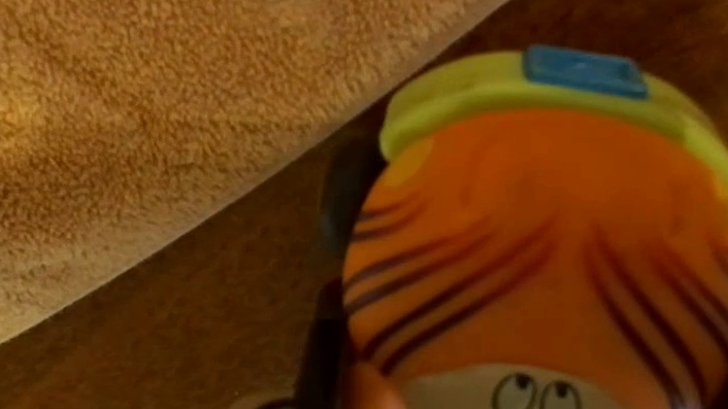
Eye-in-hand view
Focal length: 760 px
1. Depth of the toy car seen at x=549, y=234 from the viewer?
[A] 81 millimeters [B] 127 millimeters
B
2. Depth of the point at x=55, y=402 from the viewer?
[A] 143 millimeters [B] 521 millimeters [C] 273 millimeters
C
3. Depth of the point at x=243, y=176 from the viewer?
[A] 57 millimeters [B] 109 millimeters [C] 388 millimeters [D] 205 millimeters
D
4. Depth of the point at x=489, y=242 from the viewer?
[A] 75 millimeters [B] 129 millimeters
B
